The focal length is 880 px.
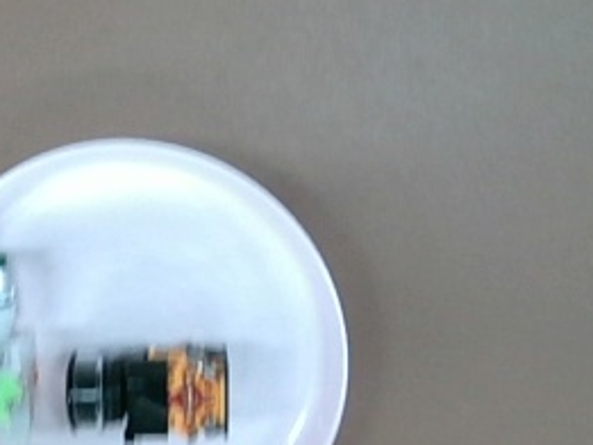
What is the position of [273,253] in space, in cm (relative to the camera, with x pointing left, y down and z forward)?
(1.0, 1.3, 37.0)

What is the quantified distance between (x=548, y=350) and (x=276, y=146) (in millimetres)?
144

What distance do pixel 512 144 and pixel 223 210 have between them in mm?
119

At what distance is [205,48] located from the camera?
1.208 feet

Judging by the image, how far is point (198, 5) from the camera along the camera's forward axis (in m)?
0.367

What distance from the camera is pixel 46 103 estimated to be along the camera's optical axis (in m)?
0.366

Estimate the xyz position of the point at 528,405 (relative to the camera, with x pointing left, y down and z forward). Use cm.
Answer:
(-9.8, 7.9, 38.9)

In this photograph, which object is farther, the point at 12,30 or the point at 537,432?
the point at 537,432

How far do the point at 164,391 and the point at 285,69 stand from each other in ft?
0.458

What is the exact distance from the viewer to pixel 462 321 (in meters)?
0.385

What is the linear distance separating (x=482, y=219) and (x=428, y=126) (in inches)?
1.75

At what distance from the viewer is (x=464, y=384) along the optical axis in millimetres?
387

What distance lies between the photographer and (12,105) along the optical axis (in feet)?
1.198

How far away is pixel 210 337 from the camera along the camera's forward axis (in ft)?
1.228

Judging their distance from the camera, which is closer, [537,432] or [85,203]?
[85,203]

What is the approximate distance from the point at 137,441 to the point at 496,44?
0.220 meters

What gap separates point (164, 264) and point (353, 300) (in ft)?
0.267

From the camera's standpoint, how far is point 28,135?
36.7 centimetres

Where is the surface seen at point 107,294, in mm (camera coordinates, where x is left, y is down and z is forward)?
(81, 30, 370)

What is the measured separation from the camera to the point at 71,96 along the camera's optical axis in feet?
1.203
